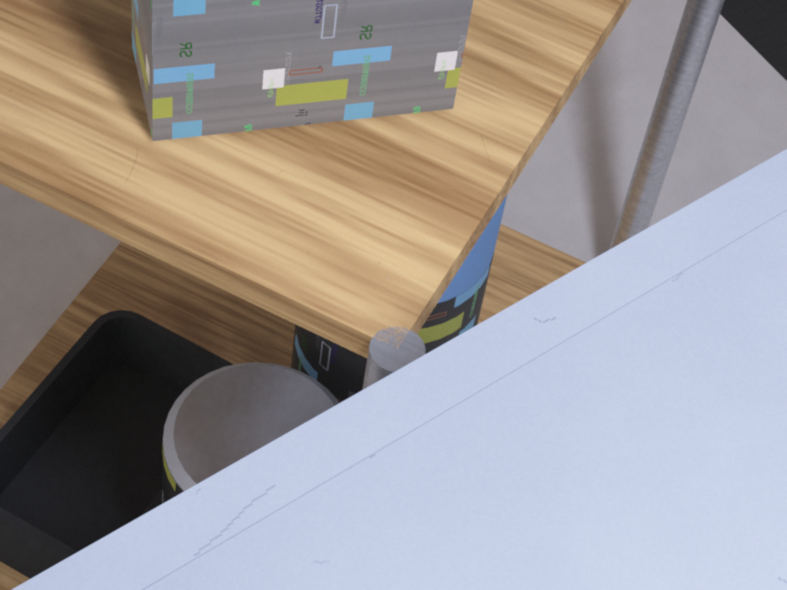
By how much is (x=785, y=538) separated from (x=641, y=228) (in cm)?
58.6

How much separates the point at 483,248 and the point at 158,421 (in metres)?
0.21

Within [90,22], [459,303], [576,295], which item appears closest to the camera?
[576,295]

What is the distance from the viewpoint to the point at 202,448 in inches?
27.49

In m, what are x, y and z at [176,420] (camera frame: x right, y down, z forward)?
(-0.084, 0.049, 0.705)

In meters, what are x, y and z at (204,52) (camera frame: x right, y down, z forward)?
(-0.051, -0.066, 0.492)

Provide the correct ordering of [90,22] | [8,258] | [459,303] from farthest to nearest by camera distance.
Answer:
[8,258] > [459,303] > [90,22]

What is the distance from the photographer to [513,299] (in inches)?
35.40

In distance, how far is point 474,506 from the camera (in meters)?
0.29

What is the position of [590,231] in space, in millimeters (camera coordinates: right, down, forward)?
(103, -33, 945)

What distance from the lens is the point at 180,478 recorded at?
0.69m

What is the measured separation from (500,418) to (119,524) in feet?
1.70

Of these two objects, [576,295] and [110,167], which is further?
[110,167]

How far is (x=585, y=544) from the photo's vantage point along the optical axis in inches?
11.47

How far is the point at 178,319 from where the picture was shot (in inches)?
34.28

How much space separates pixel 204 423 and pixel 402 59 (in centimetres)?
23.7

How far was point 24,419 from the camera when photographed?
2.575ft

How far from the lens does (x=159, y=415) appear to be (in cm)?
83.3

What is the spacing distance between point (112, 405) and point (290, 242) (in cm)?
35.5

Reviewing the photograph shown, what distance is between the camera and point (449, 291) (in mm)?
699

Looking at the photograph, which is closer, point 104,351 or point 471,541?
point 471,541

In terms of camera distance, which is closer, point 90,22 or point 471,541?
point 471,541

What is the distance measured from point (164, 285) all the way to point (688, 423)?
59.7 cm
